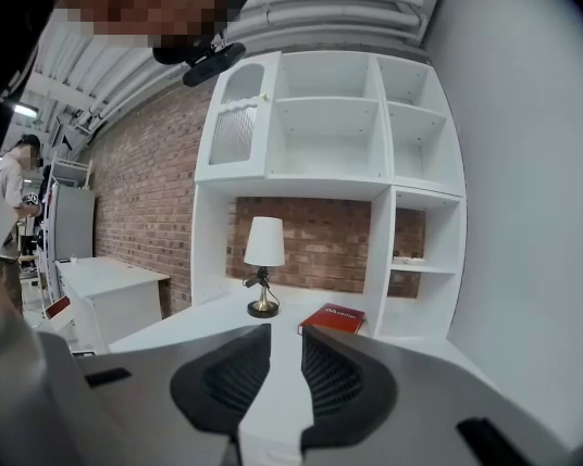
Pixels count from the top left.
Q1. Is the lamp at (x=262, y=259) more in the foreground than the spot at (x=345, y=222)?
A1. yes

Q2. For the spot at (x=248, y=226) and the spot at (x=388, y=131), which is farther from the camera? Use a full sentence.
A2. Checking the spot at (x=248, y=226) against the spot at (x=388, y=131), the farther from the camera turns out to be the spot at (x=248, y=226).

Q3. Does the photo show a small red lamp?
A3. no

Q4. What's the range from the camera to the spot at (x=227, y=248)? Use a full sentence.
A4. The depth of the spot at (x=227, y=248) is 890 millimeters.

